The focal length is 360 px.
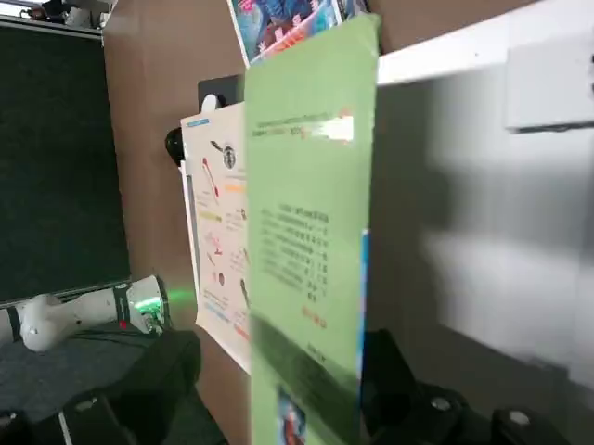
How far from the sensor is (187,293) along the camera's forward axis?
3.191 feet

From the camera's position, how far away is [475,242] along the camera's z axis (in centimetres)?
15.1

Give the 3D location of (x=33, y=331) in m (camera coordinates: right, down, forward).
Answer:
(-0.732, 0.290, 0.978)

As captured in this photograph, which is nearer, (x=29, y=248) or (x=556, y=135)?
(x=556, y=135)

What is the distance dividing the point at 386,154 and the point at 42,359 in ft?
4.819

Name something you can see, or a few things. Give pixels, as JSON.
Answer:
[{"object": "green cover", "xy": [310, 231]}]

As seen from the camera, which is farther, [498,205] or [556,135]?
[498,205]

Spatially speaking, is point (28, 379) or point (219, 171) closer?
point (219, 171)

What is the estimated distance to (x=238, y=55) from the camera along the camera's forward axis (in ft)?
1.805

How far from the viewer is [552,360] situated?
5.15 inches

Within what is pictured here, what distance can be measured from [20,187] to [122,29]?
0.813 metres

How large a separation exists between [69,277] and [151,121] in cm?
103.8

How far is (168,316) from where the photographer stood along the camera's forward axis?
120.3cm

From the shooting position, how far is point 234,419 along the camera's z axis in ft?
2.583

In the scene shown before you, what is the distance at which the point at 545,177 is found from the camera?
0.125m

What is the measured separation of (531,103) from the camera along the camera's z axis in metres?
0.116

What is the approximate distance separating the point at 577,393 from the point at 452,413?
7.4cm

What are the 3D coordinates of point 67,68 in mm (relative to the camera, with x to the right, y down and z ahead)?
(-1000, -681, 1528)
